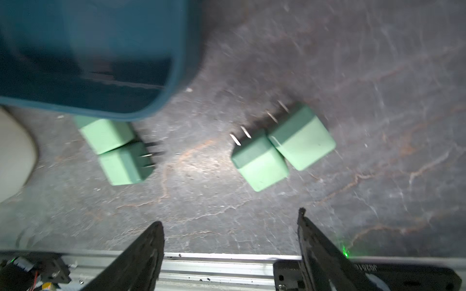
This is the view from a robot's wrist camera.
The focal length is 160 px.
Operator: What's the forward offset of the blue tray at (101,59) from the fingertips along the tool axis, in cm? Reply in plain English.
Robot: Counting only the direction the gripper points, the blue tray at (101,59) is ahead of the jaw tips by 13.3 cm.
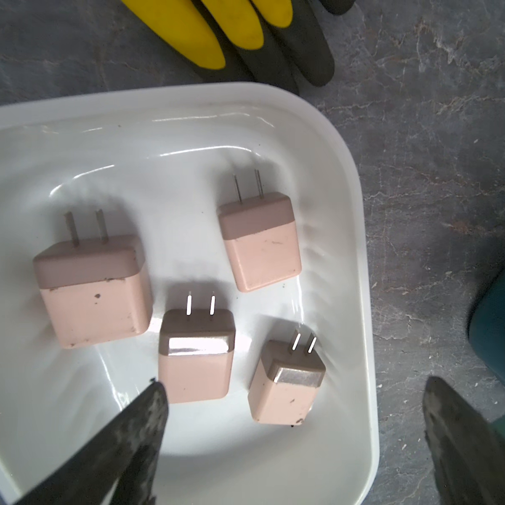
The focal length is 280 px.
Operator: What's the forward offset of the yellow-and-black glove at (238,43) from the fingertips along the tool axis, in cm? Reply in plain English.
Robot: Counting only the direction the gripper points, the yellow-and-black glove at (238,43) is ahead of the jaw tips by 9.8 cm.
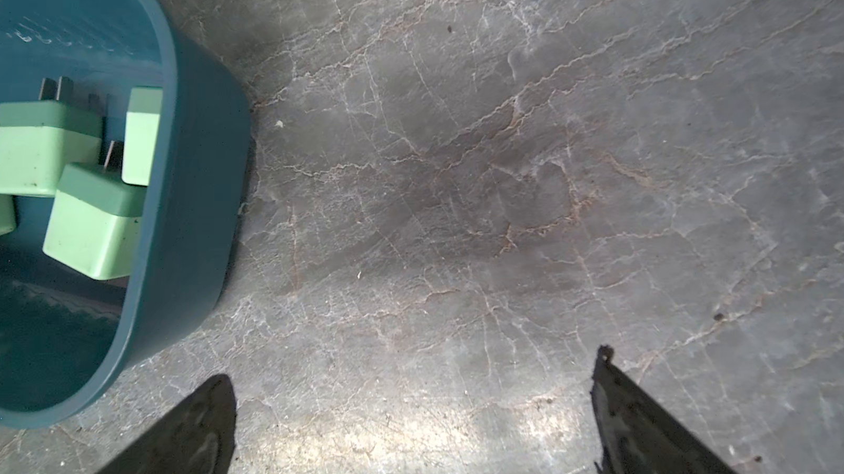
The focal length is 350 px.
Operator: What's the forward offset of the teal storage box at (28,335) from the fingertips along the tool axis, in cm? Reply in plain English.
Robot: Counting only the direction the gripper points, the teal storage box at (28,335) is ahead of the jaw tips by 6.9 cm.
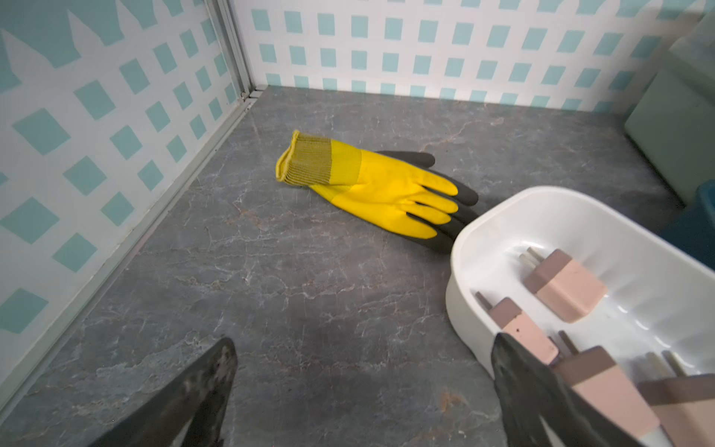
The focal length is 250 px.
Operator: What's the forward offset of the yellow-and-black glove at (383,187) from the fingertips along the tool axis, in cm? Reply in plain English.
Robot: Counting only the direction the gripper points, the yellow-and-black glove at (383,187) is ahead of the jaw tips by 20.8 cm.
